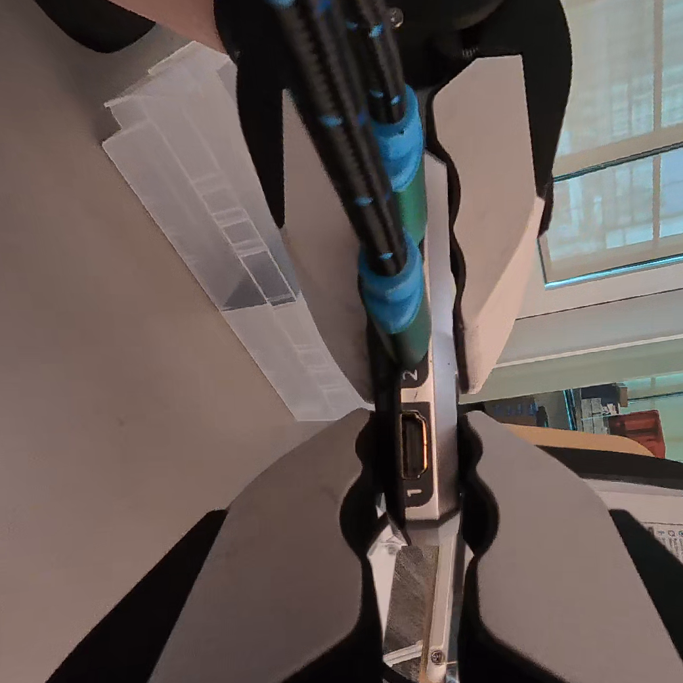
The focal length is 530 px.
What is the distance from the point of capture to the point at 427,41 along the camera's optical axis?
16.9 centimetres

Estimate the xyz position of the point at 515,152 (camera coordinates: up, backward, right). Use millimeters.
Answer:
(49, -151, 49)

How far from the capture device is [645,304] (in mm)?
3355

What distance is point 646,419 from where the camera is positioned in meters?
3.770

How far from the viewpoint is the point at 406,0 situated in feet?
0.550

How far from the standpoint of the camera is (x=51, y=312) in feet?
1.124

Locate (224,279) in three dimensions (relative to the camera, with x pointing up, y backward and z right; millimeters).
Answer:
(39, -444, -83)

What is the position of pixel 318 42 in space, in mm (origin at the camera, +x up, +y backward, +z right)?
(29, -62, -1)

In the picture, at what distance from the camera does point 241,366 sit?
0.484 metres

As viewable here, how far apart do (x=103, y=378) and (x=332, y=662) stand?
32.9 cm

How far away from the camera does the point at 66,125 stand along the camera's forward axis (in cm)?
39.0

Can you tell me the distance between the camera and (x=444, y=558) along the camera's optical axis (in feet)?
1.461

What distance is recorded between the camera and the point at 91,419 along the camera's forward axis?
0.344m
